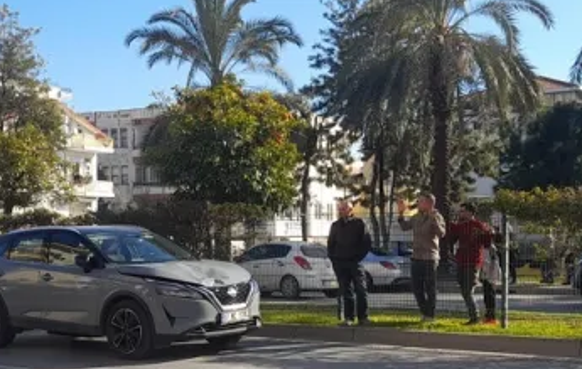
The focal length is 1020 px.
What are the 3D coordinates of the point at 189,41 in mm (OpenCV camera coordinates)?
(-3796, -5341, 38117)

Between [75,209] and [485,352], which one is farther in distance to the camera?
[75,209]

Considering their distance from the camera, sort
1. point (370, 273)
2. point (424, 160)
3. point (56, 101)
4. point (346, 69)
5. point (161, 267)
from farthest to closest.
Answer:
point (56, 101) → point (424, 160) → point (346, 69) → point (370, 273) → point (161, 267)

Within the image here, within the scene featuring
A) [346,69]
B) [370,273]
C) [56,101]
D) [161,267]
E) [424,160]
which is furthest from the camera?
[56,101]

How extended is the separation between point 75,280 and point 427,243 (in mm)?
5093

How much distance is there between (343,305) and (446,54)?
15.5 meters

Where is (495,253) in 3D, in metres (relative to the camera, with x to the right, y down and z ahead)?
(2.82, 0.97, 14.28)

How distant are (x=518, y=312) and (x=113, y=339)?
581cm

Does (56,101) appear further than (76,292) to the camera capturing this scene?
Yes

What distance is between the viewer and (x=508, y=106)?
2993 cm

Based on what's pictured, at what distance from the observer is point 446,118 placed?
30395mm

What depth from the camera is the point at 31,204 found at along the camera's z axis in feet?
81.0

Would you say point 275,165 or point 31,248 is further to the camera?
point 275,165

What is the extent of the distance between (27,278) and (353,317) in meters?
4.86

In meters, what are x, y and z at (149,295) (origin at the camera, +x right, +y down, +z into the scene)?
(-1.67, 1.31, 11.86)

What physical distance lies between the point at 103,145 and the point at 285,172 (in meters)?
48.1

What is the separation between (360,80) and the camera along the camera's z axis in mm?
29622

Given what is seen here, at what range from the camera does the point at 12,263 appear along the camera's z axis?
525 inches

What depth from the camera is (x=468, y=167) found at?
48.2 m

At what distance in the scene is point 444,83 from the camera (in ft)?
96.9

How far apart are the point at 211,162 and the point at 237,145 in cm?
70

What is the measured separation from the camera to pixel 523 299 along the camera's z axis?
14.3 m

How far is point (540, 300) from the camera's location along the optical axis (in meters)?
14.1
